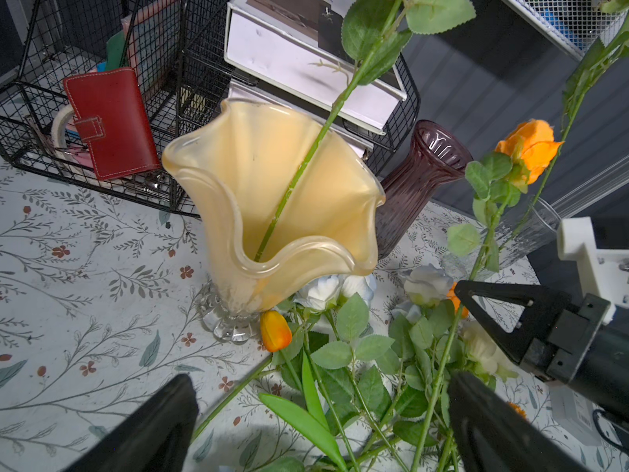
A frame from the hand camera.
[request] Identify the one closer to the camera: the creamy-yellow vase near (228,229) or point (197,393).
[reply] I'd say the creamy-yellow vase near (228,229).
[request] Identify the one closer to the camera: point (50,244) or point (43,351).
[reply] I'd say point (43,351).
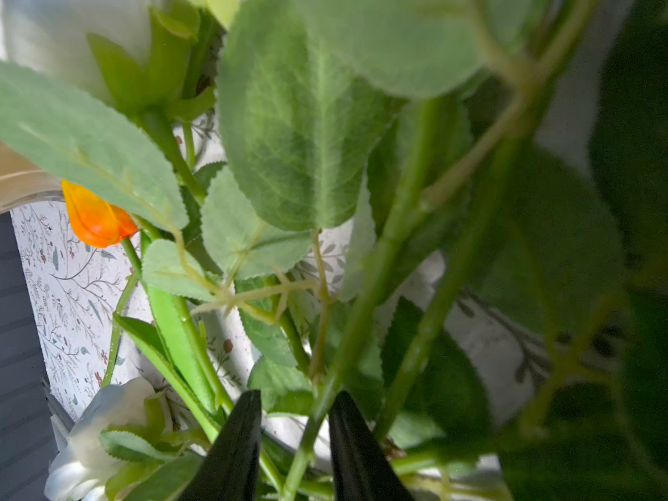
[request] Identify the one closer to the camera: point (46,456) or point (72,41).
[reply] I'd say point (72,41).
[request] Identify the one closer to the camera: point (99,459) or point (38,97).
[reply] I'd say point (38,97).
